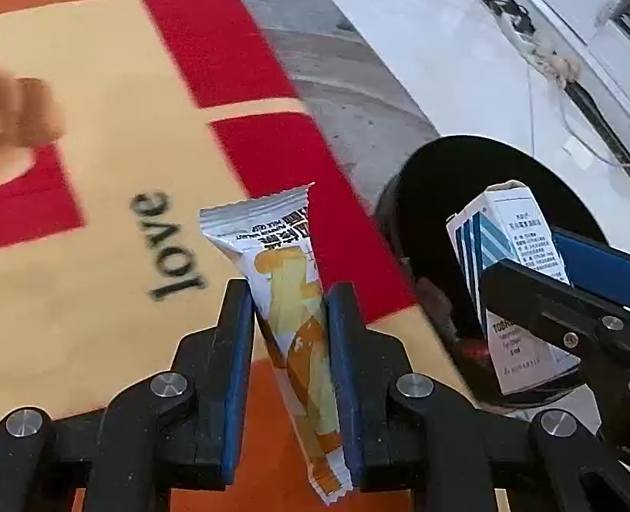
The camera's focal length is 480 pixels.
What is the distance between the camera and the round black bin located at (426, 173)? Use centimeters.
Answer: Approximately 31.1 centimetres.
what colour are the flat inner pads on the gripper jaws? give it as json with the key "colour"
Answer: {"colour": "blue"}
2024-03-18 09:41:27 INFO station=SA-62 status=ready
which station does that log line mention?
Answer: SA-62
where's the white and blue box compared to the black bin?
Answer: the box is over the opening of the black bin, next to another gripper's jaws.
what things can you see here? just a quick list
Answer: snack packet, small box, black bin, patterned cloth, gripper jaws
